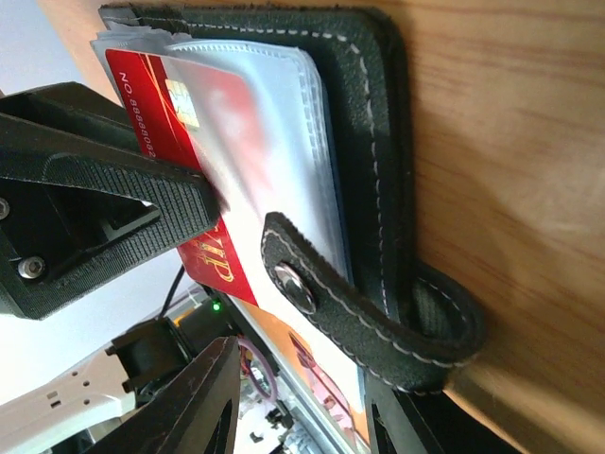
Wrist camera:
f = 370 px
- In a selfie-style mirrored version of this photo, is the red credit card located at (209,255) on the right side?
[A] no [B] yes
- B
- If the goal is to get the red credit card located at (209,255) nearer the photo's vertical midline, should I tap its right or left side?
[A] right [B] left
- B
